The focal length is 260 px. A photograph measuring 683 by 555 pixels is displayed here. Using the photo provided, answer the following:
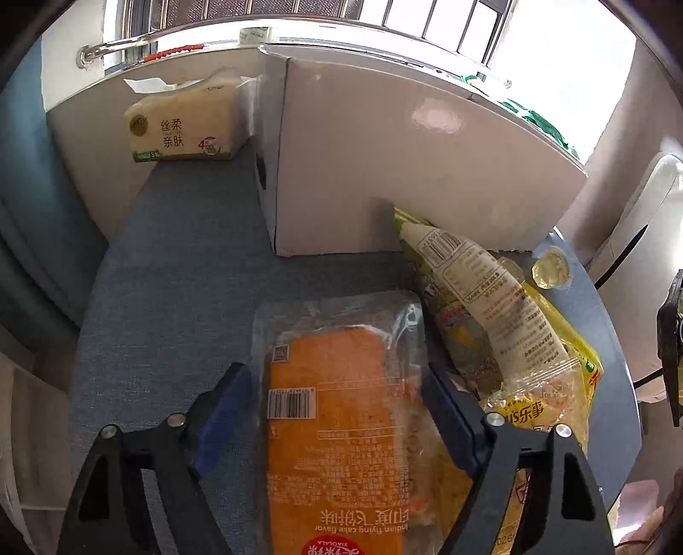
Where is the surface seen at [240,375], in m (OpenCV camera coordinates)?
(-0.039, 0.032, 0.099)

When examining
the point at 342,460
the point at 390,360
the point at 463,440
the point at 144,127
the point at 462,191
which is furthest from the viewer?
the point at 144,127

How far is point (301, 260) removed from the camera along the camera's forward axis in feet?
0.554

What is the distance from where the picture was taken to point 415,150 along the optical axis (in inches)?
4.69

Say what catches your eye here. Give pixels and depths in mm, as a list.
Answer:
- white-green bag [474,282]: 118 mm
- orange flatbread pack [337,431]: 97 mm
- tissue pack [184,128]: 187 mm

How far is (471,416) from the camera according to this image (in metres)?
0.074

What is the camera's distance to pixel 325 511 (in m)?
0.077

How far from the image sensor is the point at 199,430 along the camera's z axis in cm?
6.6

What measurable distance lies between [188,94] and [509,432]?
12.44 inches

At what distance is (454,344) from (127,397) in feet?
0.600

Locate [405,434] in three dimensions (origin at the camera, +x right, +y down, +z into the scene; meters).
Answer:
(0.029, 0.058, 0.096)

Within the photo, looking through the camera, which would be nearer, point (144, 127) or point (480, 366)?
point (480, 366)

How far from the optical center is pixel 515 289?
110 millimetres

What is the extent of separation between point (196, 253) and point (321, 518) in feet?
0.548

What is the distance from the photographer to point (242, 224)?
179mm

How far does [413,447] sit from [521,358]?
67mm

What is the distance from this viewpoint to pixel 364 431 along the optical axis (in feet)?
0.316

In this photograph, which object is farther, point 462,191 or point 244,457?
point 462,191
